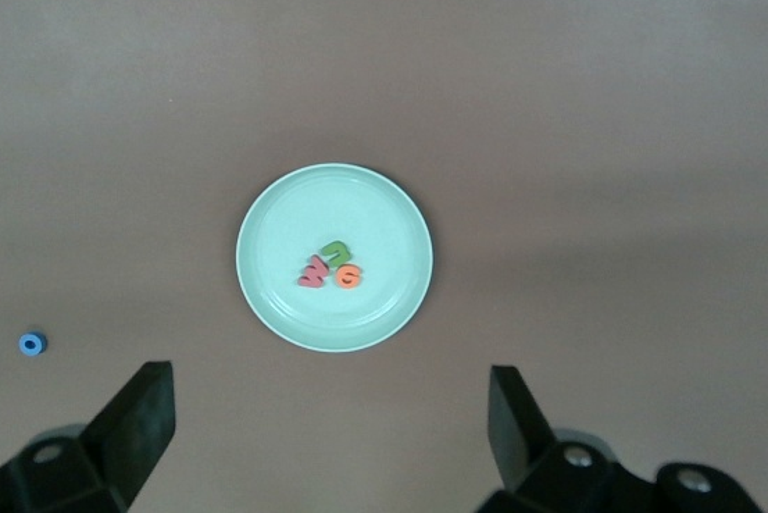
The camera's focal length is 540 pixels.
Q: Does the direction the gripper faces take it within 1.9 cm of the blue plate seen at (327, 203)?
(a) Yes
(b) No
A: b
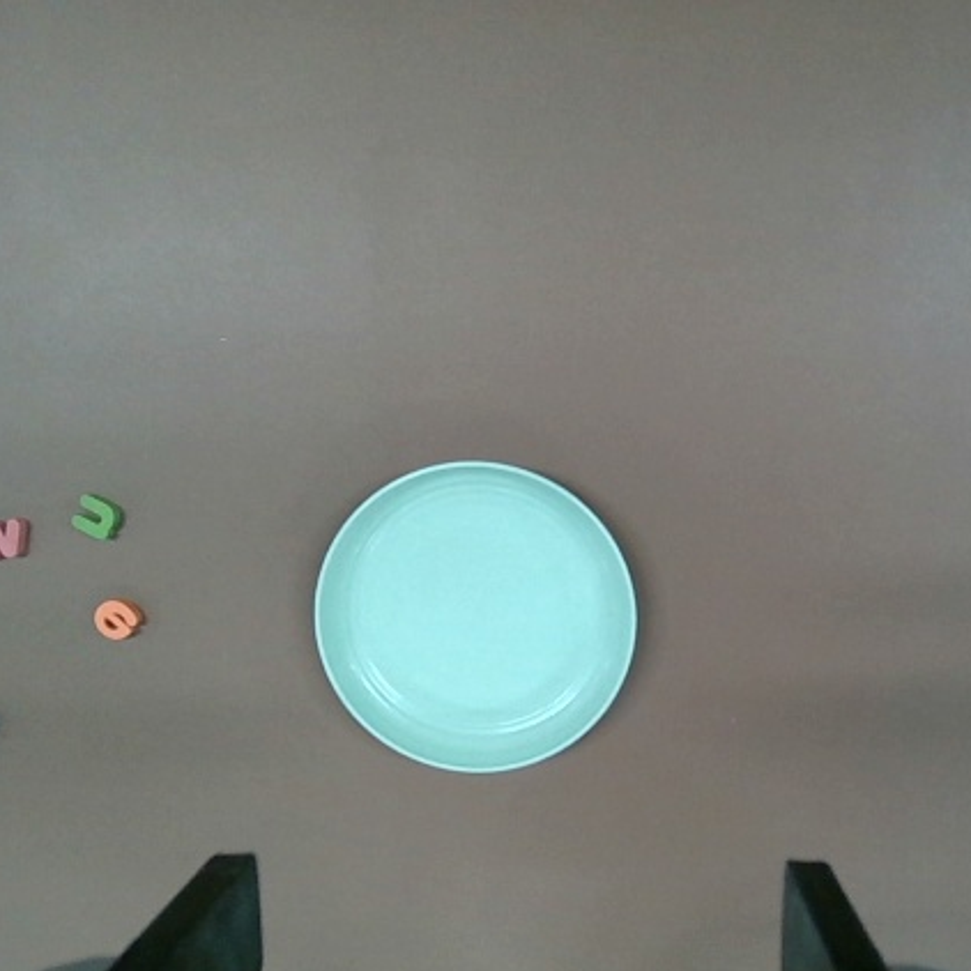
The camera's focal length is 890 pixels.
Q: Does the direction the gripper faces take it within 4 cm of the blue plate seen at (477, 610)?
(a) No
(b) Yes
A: a
